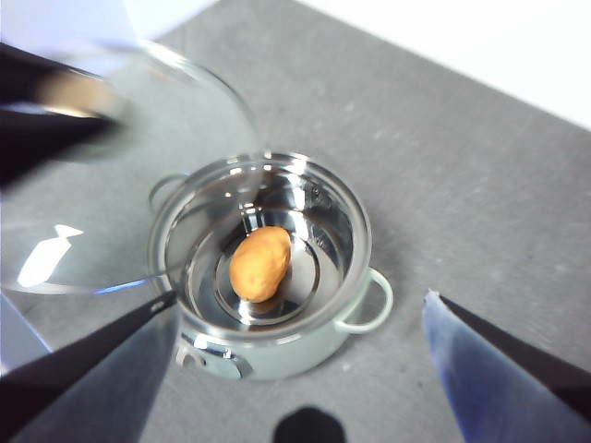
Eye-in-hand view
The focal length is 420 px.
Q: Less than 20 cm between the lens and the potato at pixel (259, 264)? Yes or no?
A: no
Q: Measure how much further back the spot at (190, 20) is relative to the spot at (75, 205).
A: The spot at (190, 20) is farther by 26.5 cm.
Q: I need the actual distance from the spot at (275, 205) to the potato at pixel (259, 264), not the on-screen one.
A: ~10.0 cm
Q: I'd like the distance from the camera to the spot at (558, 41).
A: Maybe 63.8 cm.
